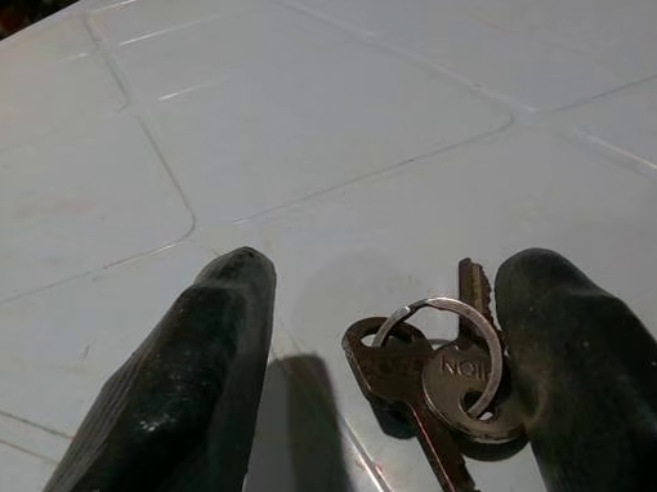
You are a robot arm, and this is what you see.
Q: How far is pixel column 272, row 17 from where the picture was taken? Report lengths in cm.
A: approx. 29.7 cm
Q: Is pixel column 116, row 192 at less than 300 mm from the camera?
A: yes
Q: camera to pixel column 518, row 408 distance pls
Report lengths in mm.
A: approx. 95 mm
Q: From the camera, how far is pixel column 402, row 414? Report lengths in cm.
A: approx. 10.0 cm
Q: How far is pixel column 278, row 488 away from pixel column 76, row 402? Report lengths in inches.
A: approx. 2.0 in
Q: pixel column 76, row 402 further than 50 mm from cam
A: yes
